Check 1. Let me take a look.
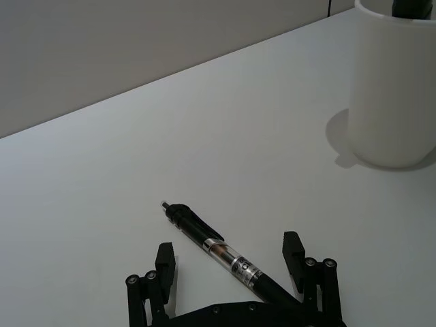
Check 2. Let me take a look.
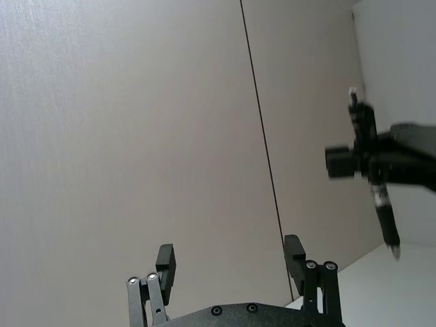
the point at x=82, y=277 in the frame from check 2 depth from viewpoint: 36 cm.
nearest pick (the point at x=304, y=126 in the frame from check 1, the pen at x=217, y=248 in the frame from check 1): The pen at x=217, y=248 in the frame from check 1.
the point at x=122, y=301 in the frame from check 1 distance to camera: 19 cm.
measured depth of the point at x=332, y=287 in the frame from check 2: 14 cm.
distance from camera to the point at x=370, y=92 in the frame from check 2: 75 cm.
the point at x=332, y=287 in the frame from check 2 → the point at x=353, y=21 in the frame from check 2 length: 86 cm.
